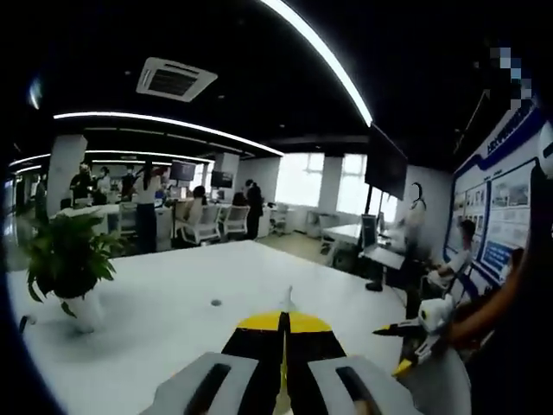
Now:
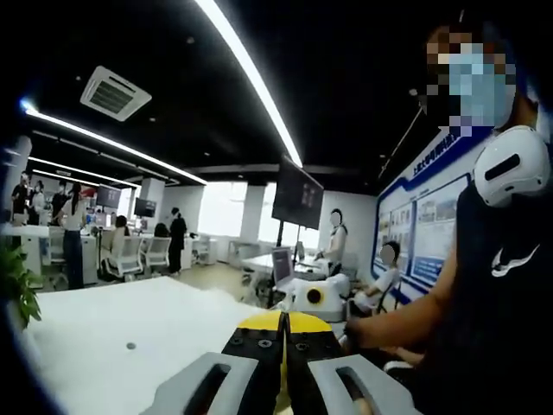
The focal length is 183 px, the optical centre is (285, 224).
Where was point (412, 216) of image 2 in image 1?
[486, 198]
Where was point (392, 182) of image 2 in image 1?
[467, 159]
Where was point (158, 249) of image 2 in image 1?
[236, 217]
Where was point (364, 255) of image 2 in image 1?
[438, 234]
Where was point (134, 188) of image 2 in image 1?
[206, 164]
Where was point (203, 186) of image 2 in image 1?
[280, 157]
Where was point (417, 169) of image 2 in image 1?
[491, 147]
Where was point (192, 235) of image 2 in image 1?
[270, 204]
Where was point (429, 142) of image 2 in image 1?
[500, 118]
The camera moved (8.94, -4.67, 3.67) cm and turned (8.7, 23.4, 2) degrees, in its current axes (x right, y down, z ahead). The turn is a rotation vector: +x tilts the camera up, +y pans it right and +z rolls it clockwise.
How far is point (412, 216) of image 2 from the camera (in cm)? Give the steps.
Match in image 1: (486, 198)
Lens distortion: too large to triangulate
Depth: about 213.9 cm
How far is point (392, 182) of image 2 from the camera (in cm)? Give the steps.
Match in image 1: (467, 159)
Lens distortion: too large to triangulate
Depth: about 314.3 cm
